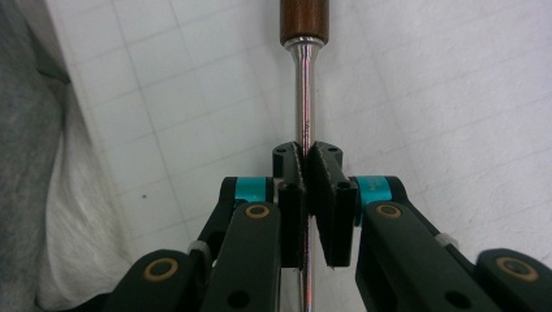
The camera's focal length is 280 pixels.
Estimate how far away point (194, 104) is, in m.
0.117
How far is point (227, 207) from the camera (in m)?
0.077
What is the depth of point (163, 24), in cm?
11.8
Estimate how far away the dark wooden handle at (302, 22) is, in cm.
8.8
